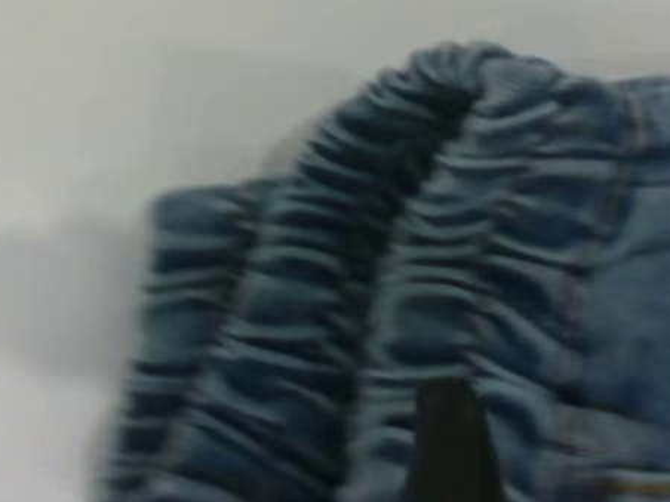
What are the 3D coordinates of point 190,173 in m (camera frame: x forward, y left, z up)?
(0.207, 0.033, 0.018)

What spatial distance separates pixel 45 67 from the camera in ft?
0.666

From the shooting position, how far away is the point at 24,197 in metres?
0.199

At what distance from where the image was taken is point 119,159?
204 mm

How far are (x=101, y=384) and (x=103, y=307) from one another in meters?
0.017

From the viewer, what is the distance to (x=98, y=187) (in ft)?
0.663

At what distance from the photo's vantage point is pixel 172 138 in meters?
0.207

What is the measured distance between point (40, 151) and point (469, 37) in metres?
0.106

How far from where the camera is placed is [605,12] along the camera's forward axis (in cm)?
23.3

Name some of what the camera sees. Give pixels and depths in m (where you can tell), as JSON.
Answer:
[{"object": "table", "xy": [15, 58], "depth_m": 0.202}, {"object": "ruffled waistband", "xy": [340, 325]}]

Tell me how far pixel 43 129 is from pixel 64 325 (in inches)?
1.72

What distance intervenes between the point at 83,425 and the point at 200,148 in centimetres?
6.7

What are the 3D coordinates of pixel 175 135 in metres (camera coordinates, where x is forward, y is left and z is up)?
(0.207, 0.036, 0.027)

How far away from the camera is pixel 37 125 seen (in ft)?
0.660

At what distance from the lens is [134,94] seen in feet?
0.676
